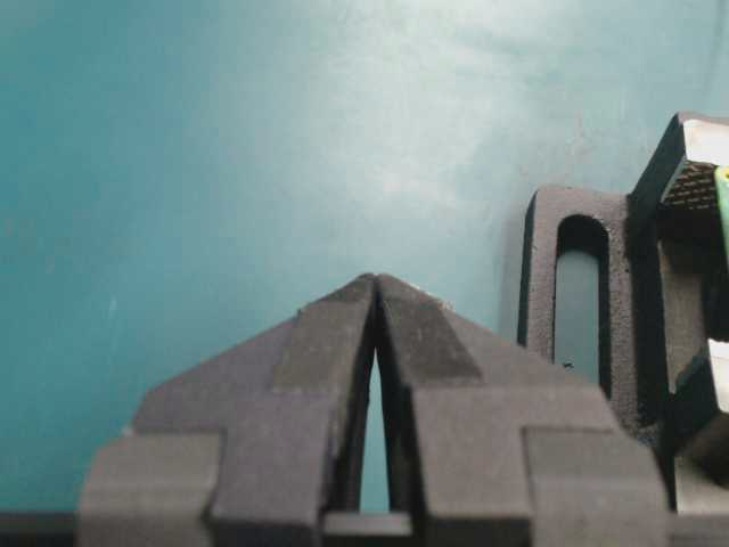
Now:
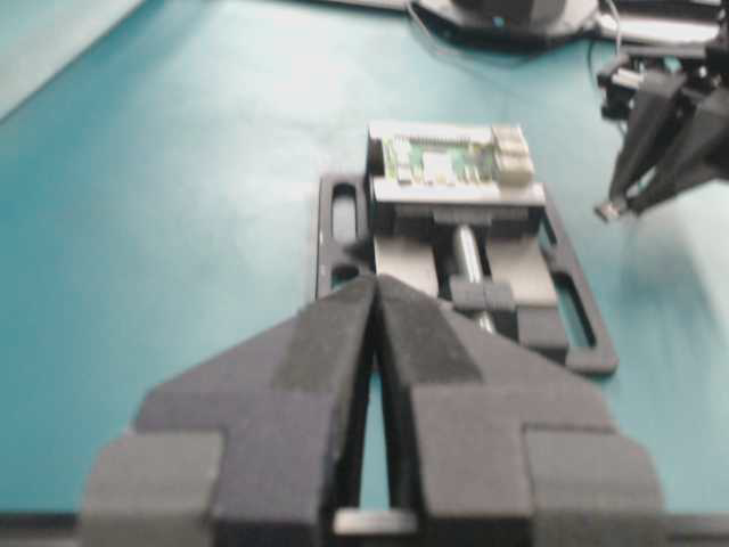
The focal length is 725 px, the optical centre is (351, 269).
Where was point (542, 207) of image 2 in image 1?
out of view
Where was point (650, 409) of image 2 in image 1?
out of view
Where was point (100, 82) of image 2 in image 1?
out of view
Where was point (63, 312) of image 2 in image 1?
out of view
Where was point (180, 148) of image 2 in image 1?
[266, 88]
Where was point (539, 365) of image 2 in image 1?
on the gripper
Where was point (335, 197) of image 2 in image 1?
[557, 249]
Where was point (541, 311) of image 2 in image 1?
out of view
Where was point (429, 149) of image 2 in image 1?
out of view
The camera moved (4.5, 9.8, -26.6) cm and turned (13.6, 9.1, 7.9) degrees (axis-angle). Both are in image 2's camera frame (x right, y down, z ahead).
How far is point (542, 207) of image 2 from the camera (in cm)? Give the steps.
Same point in image 1: out of view, so can't triangulate
Depth by eye ≈ 42.8 cm
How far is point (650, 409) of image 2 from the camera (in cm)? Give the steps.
Same point in image 1: out of view, so can't triangulate
Depth by eye ≈ 38.0 cm
